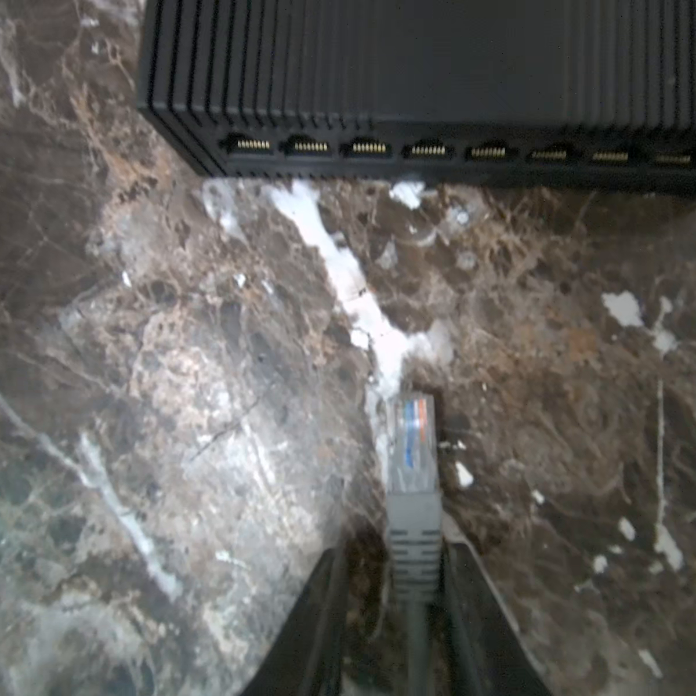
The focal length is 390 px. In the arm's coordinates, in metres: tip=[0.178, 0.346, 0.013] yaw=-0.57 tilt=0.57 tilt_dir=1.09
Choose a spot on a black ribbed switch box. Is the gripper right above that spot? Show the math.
Black ribbed switch box: at (629, 95)
Where the gripper would land: (391, 569)
Gap right in the image ~ 0.050 m
Gap up in the image ~ 0.095 m
Image right, in the arm's axes = (cos(yaw), sin(yaw)) = (cos(-0.57), sin(-0.57)) = (0.842, -0.540)
Image up, in the arm's axes = (-sin(yaw), cos(yaw)) = (0.540, 0.842)
Move = gap right * image right + gap up * image up = 0.050 * (0.842, -0.540) + 0.095 * (0.540, 0.842) = (0.093, 0.053) m
Target = tip + move = (0.178, 0.346) + (0.093, 0.053) = (0.271, 0.399) m
Length of the move = sqrt(0.093**2 + 0.053**2) = 0.107 m
Lined up (within 0.02 m)? 0.107 >= 0.02, so no
